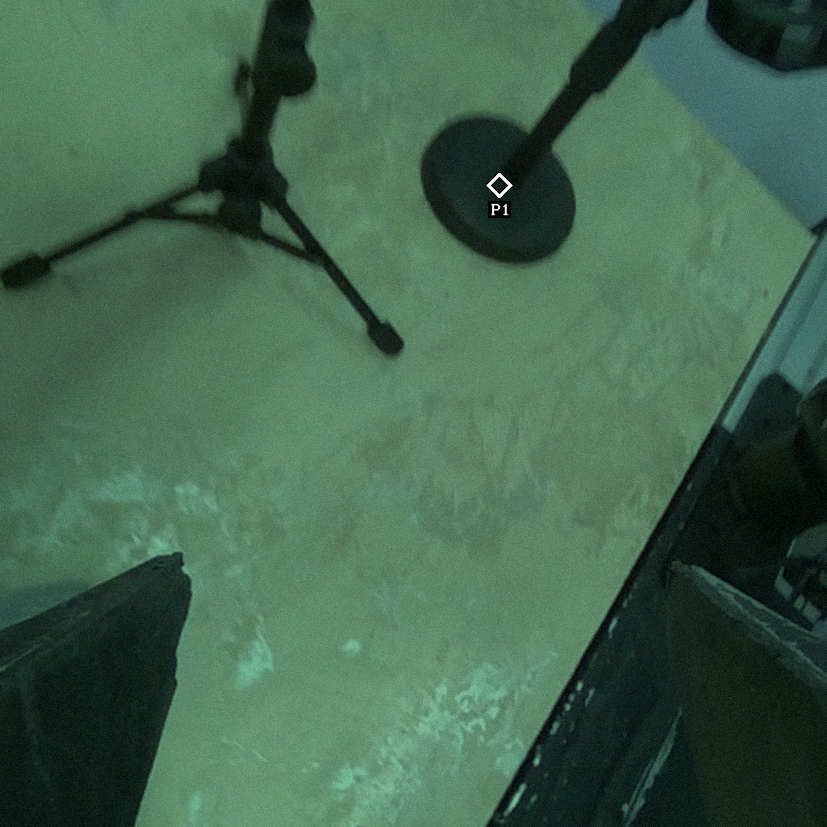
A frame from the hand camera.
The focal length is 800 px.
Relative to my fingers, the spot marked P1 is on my right.
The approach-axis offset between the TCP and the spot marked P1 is 39.2 centimeters.
